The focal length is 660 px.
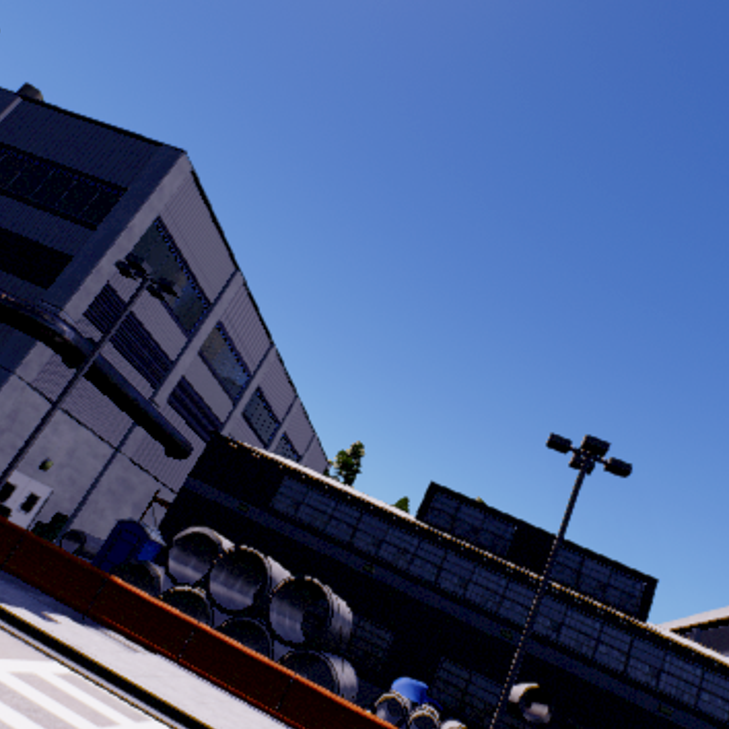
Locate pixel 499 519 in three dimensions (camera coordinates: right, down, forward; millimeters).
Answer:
(6355, 7213, 30651)

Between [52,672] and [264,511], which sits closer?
[52,672]

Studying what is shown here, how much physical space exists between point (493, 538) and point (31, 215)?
76.4 ft

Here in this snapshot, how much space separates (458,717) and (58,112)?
28.1 metres

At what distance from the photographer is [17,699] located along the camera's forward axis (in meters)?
9.97

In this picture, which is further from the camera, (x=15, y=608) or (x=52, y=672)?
(x=15, y=608)

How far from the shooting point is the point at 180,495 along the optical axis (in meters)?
29.4

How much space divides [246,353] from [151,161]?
13.9 m

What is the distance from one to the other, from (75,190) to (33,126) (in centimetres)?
397

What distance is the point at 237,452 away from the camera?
2997 cm

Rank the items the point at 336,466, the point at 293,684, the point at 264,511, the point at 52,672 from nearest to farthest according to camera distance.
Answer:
the point at 52,672 < the point at 293,684 < the point at 264,511 < the point at 336,466

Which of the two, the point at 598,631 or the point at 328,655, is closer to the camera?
the point at 328,655

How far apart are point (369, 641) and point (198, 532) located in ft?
27.8

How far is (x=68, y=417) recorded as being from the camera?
82.7 feet

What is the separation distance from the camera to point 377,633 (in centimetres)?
2634

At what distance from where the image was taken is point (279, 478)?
96.0 feet

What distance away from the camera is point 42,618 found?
15090mm

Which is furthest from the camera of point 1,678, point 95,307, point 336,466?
point 336,466

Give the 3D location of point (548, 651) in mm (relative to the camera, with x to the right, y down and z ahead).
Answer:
(7134, 11001, 25308)

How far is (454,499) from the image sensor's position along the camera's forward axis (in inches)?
1228

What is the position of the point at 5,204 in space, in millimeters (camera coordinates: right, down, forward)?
(-13231, -5940, 24909)

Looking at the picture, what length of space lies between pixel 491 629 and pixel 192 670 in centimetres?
1258

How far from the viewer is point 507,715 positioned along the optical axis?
80.9ft
